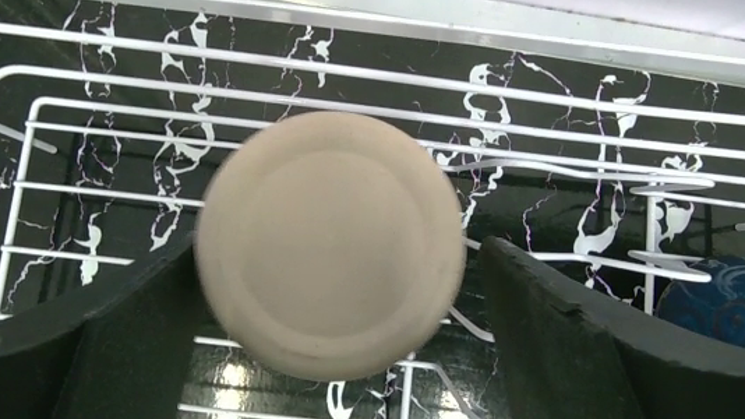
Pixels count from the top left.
If a robot sorting these two by position mixed up its rule and ordered them right-to-left instead of left-to-right, which comes first, the tan cup at 329,246 or the navy cup at 741,305? Answer: the navy cup
In normalised coordinates running from -1 at the left edge to +1 at the right edge, is the navy cup at 741,305's horizontal coordinate negative or positive? Answer: positive
